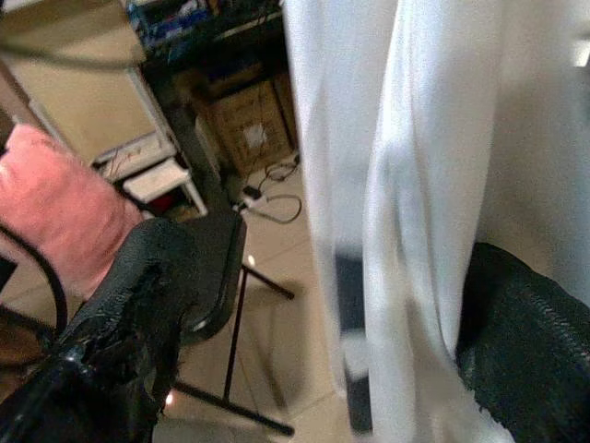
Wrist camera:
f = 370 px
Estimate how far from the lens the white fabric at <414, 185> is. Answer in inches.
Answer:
Depth: 2.6 in.
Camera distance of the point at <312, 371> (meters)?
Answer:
Somewhere near 0.910 m.
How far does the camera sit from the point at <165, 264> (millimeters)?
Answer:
Somewhere near 71 mm.
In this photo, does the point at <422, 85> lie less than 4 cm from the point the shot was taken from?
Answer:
no
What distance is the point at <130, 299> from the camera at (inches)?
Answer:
2.5 in, roughly.
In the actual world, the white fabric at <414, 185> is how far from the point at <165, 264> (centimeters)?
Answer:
I'd say 4.9 cm.
